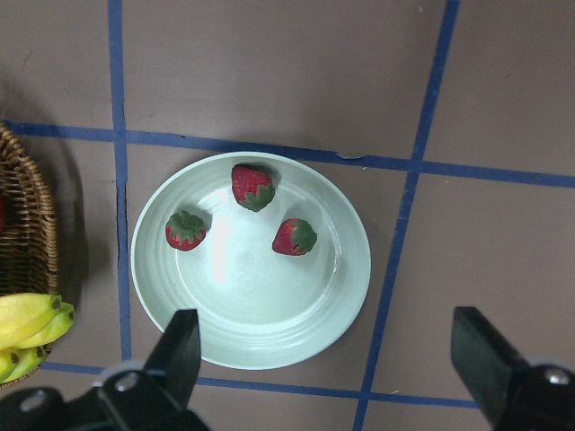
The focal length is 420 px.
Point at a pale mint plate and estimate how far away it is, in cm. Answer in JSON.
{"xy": [272, 309], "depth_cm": 37.9}
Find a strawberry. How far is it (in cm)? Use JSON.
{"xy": [294, 240], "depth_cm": 32.6}
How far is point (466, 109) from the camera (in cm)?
32.2
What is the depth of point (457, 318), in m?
0.138
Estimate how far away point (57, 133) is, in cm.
33.3
